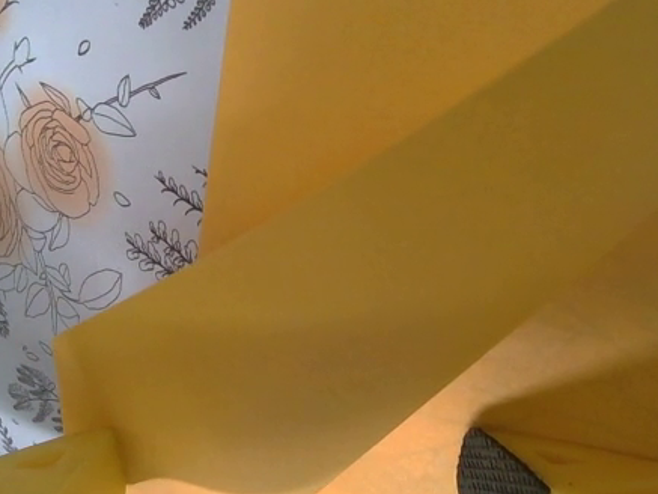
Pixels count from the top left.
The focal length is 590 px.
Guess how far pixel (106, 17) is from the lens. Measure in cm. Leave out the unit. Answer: 10.1
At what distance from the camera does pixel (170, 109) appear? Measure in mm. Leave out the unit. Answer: 101
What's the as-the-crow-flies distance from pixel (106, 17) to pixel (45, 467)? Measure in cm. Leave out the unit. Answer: 7.4
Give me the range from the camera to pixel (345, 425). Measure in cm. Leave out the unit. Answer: 9.0
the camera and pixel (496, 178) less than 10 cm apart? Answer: Yes
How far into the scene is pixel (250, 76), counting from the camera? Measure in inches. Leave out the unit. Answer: 3.5
